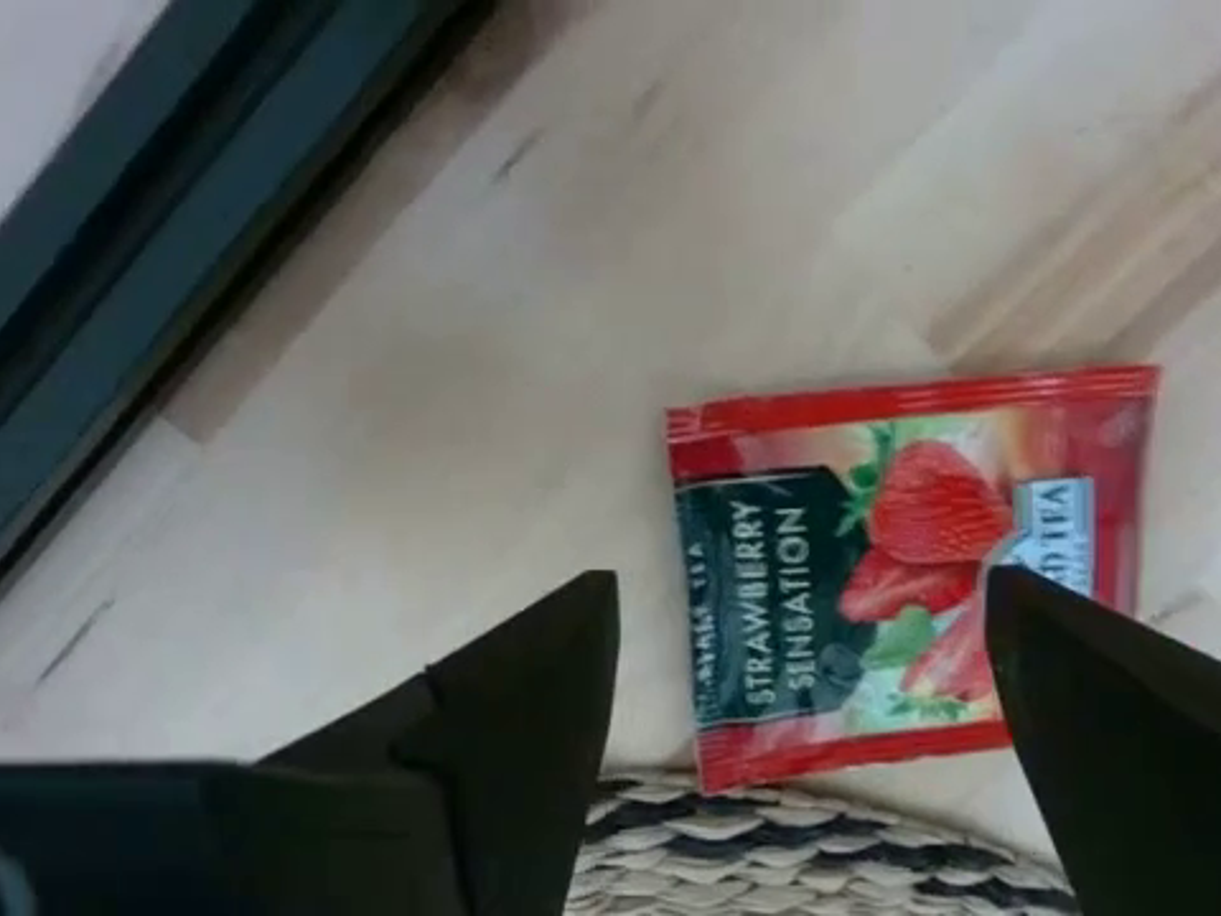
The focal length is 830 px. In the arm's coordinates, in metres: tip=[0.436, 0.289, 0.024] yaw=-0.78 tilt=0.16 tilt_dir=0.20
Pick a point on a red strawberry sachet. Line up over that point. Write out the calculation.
Red strawberry sachet: pixel (866, 492)
Going straight down, the gripper lands at: (787, 566)
Gap right in the picture ≈ 0.012 m
Gap up in the picture ≈ 0.011 m
Picture right, in the arm's axes = (cos(yaw), sin(yaw)) = (cos(-0.78), sin(-0.78)) = (0.711, -0.703)
Picture up, in the arm's axes = (-sin(yaw), cos(yaw)) = (0.703, 0.711)
Move = gap right · picture right + gap up · picture up = 0.012 · (0.711, -0.703) + 0.011 · (0.703, 0.711) = (0.016, -0.001) m
Goal = tip + move = (0.436, 0.289) + (0.016, -0.001) = (0.452, 0.288) m
Length of the move = √(0.016² + (-0.001)²) = 0.016 m
Lined up to begin with (within 0.02 m)? 0.016 < 0.02, so yes
